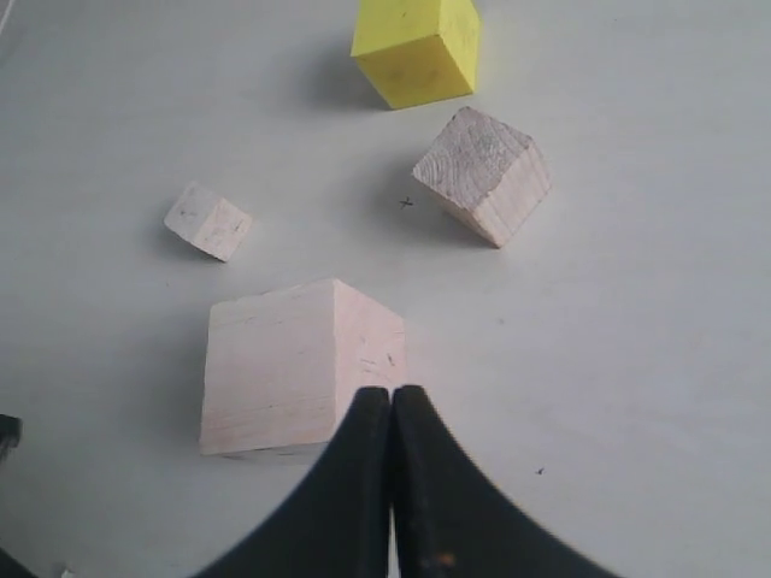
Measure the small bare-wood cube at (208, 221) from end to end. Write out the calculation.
Actual span ≈ 5.4 cm
Opposite edges: (176, 201), (240, 242)
Span in pixels = sqrt((240 - 176)^2 + (242 - 201)^2) = 76 px
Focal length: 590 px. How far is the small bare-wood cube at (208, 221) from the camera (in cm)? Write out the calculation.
Distance = focal length * actual span / span in pixels = 590 * 5.4 / 76 = 41.9 cm
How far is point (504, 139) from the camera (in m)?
0.307
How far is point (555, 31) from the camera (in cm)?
37.4
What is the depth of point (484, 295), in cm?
33.7
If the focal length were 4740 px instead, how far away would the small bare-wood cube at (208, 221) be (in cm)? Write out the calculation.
Distance = focal length * actual span / span in pixels = 4740 * 5.4 / 76 = 336.8 cm
